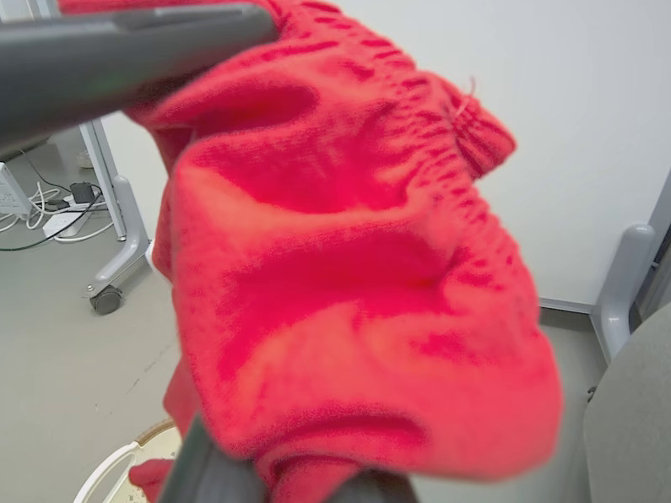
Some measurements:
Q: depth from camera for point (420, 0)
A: 54.6 centimetres
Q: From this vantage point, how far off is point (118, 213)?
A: 106.2 centimetres
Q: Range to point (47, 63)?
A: 5.7 centimetres
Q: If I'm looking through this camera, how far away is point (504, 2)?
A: 52.7 centimetres
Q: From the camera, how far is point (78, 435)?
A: 61.5 centimetres
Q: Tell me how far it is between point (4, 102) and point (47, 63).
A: 0.9 centimetres
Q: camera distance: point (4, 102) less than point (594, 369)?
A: yes
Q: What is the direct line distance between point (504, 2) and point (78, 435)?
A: 87.4 centimetres
